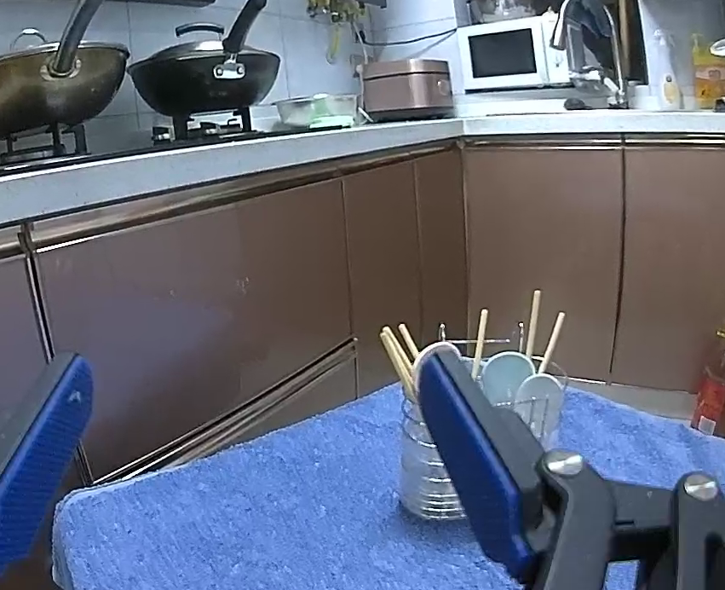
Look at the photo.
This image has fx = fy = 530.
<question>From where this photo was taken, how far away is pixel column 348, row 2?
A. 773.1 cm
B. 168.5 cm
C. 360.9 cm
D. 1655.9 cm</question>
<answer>B. 168.5 cm</answer>
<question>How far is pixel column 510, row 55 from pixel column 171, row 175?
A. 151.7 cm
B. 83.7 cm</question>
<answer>A. 151.7 cm</answer>
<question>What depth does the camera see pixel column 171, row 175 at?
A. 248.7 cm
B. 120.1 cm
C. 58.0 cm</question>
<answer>C. 58.0 cm</answer>
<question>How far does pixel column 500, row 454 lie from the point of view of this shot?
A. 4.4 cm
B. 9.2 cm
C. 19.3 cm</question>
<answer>B. 9.2 cm</answer>
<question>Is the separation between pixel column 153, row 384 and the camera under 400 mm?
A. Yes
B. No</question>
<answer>B. No</answer>
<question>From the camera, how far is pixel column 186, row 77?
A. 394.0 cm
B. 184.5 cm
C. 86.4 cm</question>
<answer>C. 86.4 cm</answer>
